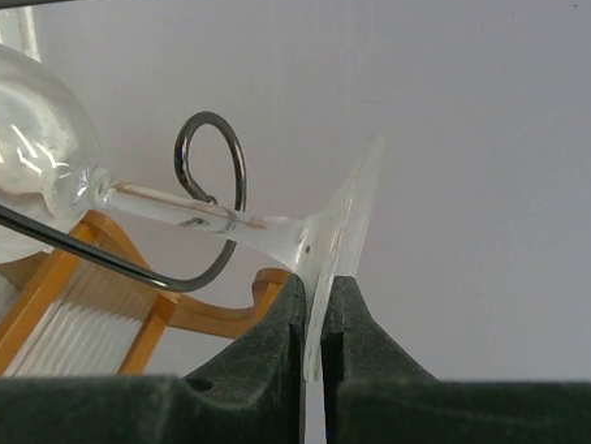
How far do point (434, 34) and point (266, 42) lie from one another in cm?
13.9

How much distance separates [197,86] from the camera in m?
0.47

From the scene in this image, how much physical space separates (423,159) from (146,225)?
293 millimetres

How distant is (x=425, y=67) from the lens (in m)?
0.39

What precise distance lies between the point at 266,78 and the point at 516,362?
33.8 cm

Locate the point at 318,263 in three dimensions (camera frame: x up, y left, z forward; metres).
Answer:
(-0.010, -0.006, 0.130)

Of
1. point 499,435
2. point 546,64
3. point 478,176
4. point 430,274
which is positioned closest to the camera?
point 499,435

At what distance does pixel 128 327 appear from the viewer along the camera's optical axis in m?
0.46

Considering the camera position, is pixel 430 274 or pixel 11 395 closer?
pixel 11 395

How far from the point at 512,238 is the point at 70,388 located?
16.76 inches

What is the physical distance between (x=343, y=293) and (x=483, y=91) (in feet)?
1.04

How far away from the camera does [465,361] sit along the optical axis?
0.47 m

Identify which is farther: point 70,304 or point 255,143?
point 255,143

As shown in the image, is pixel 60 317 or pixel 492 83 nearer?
pixel 492 83

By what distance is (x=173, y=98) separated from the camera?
0.48m

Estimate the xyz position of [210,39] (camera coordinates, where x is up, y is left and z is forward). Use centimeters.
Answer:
(15.7, 7.3, 44.6)

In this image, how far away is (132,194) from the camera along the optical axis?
0.15 meters

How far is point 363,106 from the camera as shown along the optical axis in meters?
0.42

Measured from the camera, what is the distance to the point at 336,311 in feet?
0.35

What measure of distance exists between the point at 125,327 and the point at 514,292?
339 mm

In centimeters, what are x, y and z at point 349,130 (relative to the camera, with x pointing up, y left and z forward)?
(7.7, -4.6, 43.2)

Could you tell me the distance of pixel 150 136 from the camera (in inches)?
19.79

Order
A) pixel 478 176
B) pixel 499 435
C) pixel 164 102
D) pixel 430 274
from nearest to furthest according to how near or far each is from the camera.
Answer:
pixel 499 435
pixel 478 176
pixel 430 274
pixel 164 102
